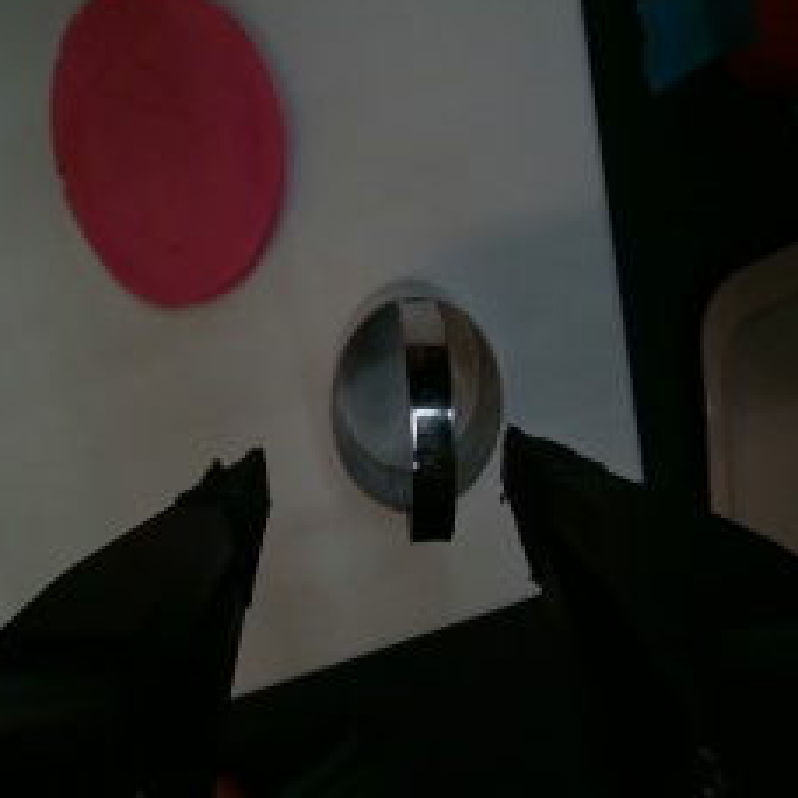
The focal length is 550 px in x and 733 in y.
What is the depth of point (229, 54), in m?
0.182
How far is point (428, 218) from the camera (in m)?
0.199
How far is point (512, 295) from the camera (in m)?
0.205
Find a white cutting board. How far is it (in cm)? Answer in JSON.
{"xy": [365, 64], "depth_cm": 18.8}
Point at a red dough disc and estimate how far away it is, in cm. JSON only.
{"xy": [166, 141], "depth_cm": 18.7}
